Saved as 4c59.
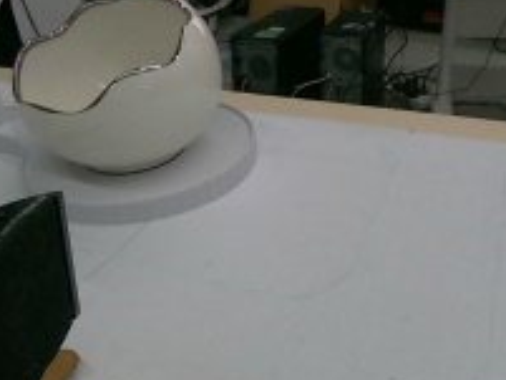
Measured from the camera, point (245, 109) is 505 millimetres away.
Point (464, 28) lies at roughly 1968 millimetres from the camera.
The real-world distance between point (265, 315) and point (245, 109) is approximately 277 millimetres.
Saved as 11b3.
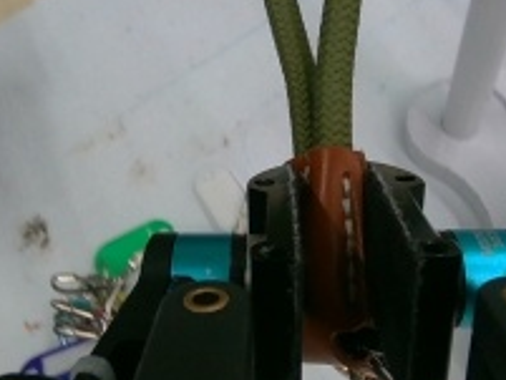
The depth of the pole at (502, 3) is 203 millimetres.
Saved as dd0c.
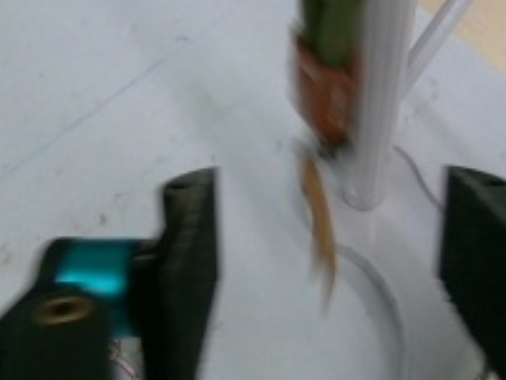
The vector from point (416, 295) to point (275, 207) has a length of 82 millimetres.
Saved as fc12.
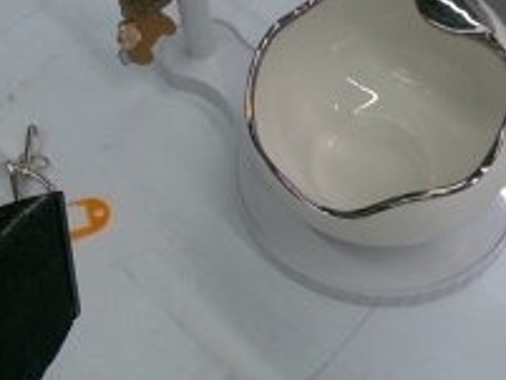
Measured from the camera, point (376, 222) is 232 millimetres away.
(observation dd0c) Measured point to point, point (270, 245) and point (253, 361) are 55 millimetres apart.
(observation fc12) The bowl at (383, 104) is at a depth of 316 millimetres.
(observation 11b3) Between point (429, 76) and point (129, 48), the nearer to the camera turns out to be point (429, 76).
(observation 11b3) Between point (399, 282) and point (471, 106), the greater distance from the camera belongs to point (471, 106).
